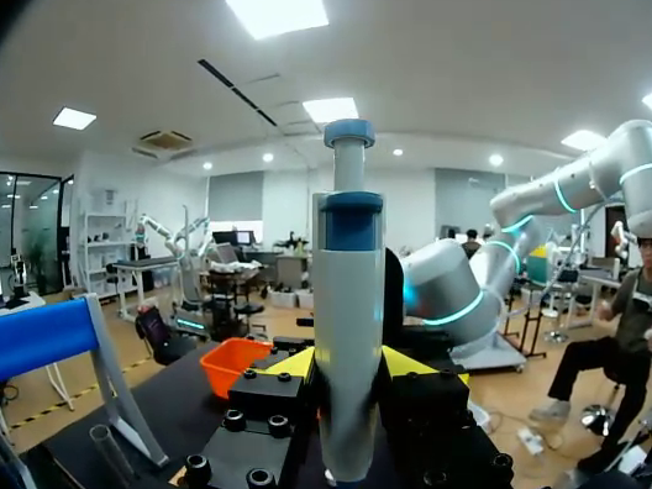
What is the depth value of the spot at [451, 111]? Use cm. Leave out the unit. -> 266.5
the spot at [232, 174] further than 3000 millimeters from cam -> Yes.
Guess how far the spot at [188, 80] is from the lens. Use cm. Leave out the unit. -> 197.6
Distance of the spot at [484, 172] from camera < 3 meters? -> No.
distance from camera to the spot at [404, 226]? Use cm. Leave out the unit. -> 512.6
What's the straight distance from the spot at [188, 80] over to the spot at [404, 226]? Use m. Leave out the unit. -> 4.516
